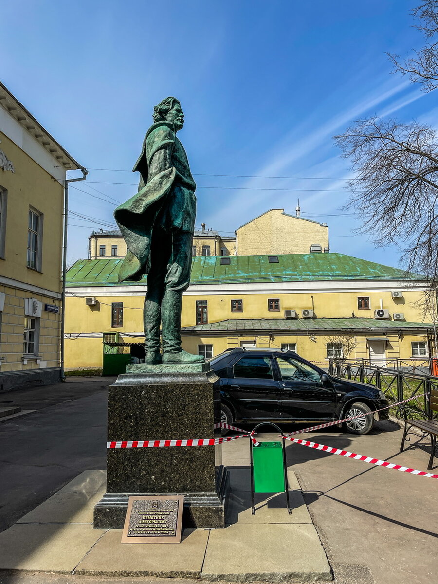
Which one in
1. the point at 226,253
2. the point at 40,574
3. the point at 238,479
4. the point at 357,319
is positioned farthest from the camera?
the point at 226,253

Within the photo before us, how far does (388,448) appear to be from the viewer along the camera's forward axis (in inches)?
272

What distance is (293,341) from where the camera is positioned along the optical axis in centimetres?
2888

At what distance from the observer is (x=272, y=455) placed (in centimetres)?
398

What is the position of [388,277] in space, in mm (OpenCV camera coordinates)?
(12750, -1082, 31656)

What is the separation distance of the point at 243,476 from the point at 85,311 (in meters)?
30.3

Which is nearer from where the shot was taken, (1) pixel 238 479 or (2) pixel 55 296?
(1) pixel 238 479

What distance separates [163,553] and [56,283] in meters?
19.3

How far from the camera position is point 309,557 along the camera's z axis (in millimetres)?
3021

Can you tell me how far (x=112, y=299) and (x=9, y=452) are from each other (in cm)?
2709

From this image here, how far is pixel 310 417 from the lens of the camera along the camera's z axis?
26.6 feet

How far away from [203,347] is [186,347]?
1.17m

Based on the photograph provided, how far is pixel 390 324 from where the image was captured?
29.3 m

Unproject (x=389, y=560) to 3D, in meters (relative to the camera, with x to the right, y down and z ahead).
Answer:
(1.27, 2.00, 3.12)

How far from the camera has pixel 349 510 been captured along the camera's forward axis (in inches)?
162

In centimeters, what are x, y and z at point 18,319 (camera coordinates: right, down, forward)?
(-818, 114, 1711)

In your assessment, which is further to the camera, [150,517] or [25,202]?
[25,202]

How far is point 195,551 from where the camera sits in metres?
3.11

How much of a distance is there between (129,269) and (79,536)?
234 cm

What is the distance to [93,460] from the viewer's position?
6.31 metres

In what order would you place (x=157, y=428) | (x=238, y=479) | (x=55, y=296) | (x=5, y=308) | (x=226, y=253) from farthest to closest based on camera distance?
(x=226, y=253)
(x=55, y=296)
(x=5, y=308)
(x=238, y=479)
(x=157, y=428)

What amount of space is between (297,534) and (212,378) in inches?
58.0
